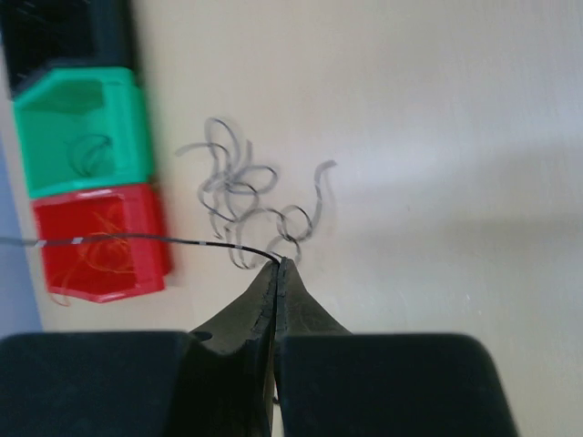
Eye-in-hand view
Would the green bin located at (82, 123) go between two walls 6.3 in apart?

Yes

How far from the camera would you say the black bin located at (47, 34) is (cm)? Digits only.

46

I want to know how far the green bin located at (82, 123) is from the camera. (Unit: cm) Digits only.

48

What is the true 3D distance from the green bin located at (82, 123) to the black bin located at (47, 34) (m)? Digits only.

0.12

